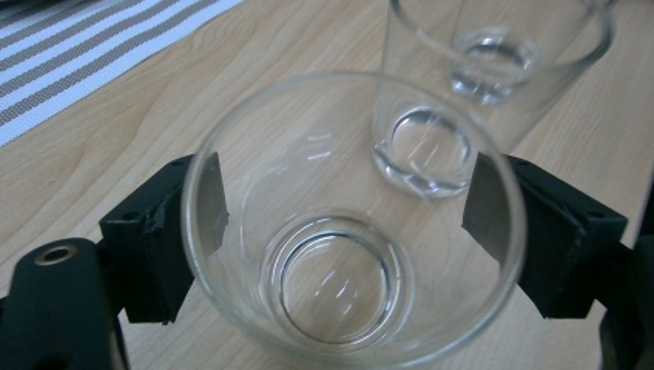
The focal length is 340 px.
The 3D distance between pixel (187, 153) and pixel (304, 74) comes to 9 centimeters.
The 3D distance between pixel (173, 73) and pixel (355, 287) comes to 18 centimeters.
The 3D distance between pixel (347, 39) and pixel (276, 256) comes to 17 centimeters.
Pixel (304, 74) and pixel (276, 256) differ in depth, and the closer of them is pixel (276, 256).
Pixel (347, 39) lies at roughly 24 centimeters from the camera.
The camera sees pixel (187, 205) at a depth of 8 centimeters.
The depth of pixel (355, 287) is 14 centimeters.
